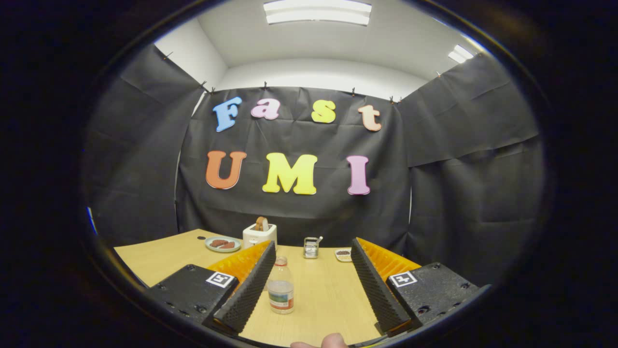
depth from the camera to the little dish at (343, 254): 69.2 cm
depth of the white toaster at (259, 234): 59.9 cm
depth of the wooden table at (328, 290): 39.6 cm
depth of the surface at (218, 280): 6.0 cm
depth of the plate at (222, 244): 67.3 cm
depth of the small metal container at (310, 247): 70.1 cm
